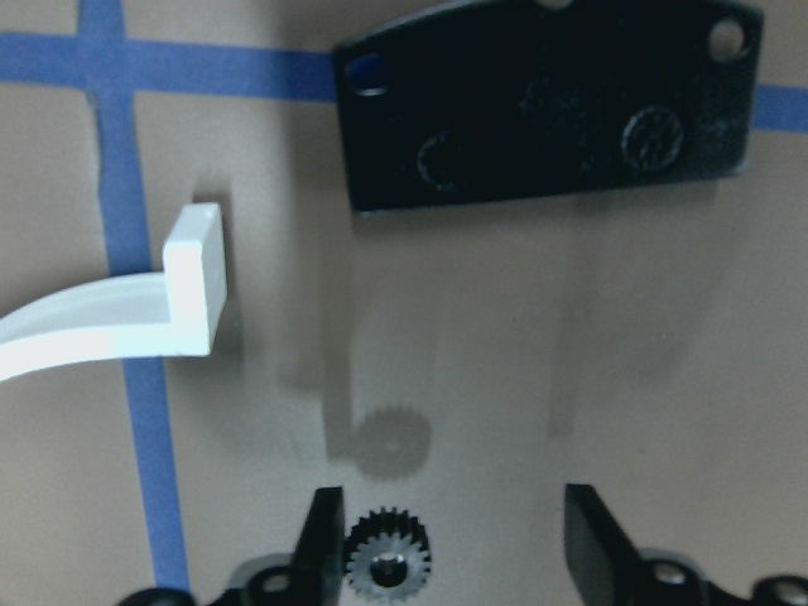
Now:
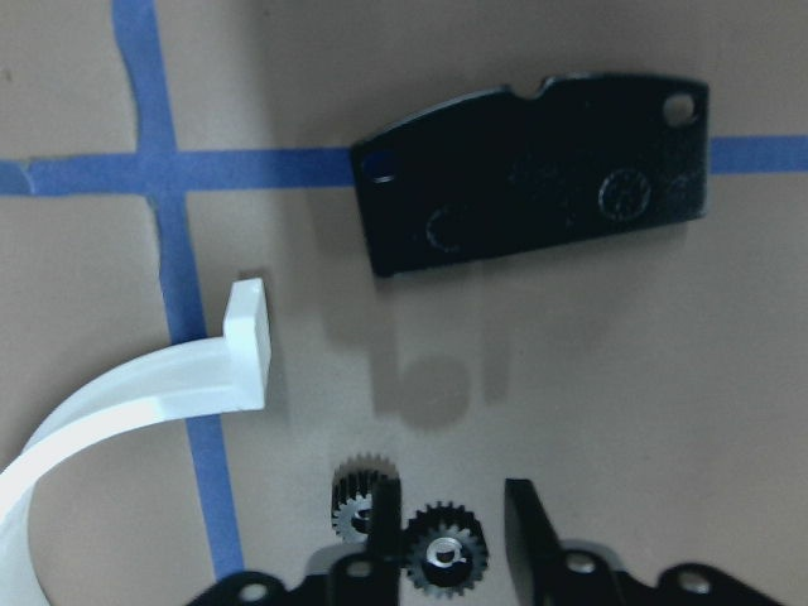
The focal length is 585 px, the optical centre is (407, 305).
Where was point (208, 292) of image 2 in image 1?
[157, 217]
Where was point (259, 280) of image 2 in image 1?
[215, 206]
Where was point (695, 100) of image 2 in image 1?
[745, 31]
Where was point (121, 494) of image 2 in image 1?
[45, 447]
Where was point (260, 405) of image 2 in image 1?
[205, 352]
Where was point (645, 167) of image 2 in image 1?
[680, 107]
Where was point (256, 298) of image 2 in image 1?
[208, 224]
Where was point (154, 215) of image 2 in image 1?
[95, 116]
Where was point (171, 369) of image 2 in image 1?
[103, 302]
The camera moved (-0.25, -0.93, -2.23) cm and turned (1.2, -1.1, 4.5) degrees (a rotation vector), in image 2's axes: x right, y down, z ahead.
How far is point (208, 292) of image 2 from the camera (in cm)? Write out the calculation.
Match in image 1: (157, 217)
Lens distortion: small
Corrected for the turn = (157, 217) rotated by (-1.2, 1.1, -4.5) degrees = (165, 249)
Shift in x = 165 − 208 = -43 px
Pixels from centre = 165 − 407 = -242 px
Depth = (focal length × move right − pixels from centre × move ahead) ÷ shift = (585 × (-0.25) − (-242) × (-2.23)) ÷ (-43) = (-146.25 − 539.66) ÷ (-43) = -685.91 ÷ (-43) = 16.0 cm
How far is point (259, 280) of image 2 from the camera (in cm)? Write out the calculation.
Match in image 1: (215, 206)
Lens distortion: small
Corrected for the turn = (215, 206) rotated by (-1.2, 1.1, -4.5) degrees = (221, 234)
Shift in y = 234 − 280 = -46 px
Pixels from centre = 234 − 305 = -71 px
Depth = (focal length × move down − pixels from centre × move ahead) ÷ shift = (585 × (-0.93) − (-71) × (-2.23)) ÷ (-46) = (-544.05 − 158.33) ÷ (-46) = -702.38 ÷ (-46) = 15.3 cm
